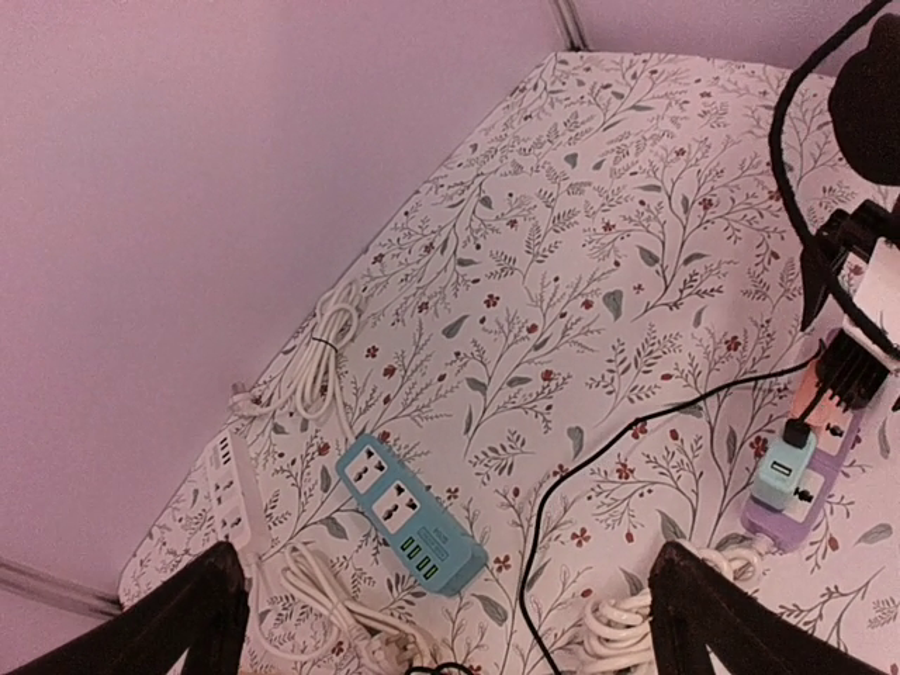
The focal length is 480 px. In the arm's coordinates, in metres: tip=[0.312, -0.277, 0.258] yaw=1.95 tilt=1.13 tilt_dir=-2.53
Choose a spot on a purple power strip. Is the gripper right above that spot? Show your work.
Purple power strip: at (789, 526)
Going straight down, the gripper lands at: (602, 611)
Gap right in the image: about 0.127 m
Gap up in the image: about 0.028 m
Image right, in the arm's axes = (cos(yaw), sin(yaw)) = (cos(1.95), sin(1.95)) = (-0.370, 0.929)
Image up, in the arm's axes = (-sin(yaw), cos(yaw)) = (-0.929, -0.370)
Move = gap right * image right + gap up * image up = 0.127 * (-0.370, 0.929) + 0.028 * (-0.929, -0.370) = (-0.073, 0.108) m
Goal = tip + move = (0.312, -0.277) + (-0.073, 0.108) = (0.239, -0.169) m
Distance to move = sqrt((-0.073)^2 + 0.108^2) = 0.130 m
Lined up (within 0.02 m)? 0.130 >= 0.02, so no
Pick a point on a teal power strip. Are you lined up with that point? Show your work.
Teal power strip: at (426, 537)
Going straight down, the gripper lands at: (602, 611)
Gap right in the image: about -0.126 m
Gap up in the image: about 0.065 m
Image right, in the arm's axes = (cos(yaw), sin(yaw)) = (cos(1.95), sin(1.95)) = (-0.370, 0.929)
Image up, in the arm's axes = (-sin(yaw), cos(yaw)) = (-0.929, -0.370)
Move = gap right * image right + gap up * image up = -0.126 * (-0.370, 0.929) + 0.065 * (-0.929, -0.370) = (-0.014, -0.141) m
Goal = tip + move = (0.312, -0.277) + (-0.014, -0.141) = (0.298, -0.418) m
Distance to move = sqrt((-0.014)^2 + (-0.141)^2) = 0.142 m
Lined up (within 0.02 m)? 0.142 >= 0.02, so no
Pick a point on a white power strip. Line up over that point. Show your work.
White power strip: at (239, 513)
Going straight down, the gripper lands at: (602, 611)
Gap right in the image: about -0.347 m
Gap up in the image: about 0.099 m
Image right, in the arm's axes = (cos(yaw), sin(yaw)) = (cos(1.95), sin(1.95)) = (-0.370, 0.929)
Image up, in the arm's axes = (-sin(yaw), cos(yaw)) = (-0.929, -0.370)
Move = gap right * image right + gap up * image up = -0.347 * (-0.370, 0.929) + 0.099 * (-0.929, -0.370) = (0.036, -0.359) m
Goal = tip + move = (0.312, -0.277) + (0.036, -0.359) = (0.348, -0.636) m
Distance to move = sqrt(0.036^2 + (-0.359)^2) = 0.361 m
Lined up before moving (within 0.02 m)? 0.361 >= 0.02, so no
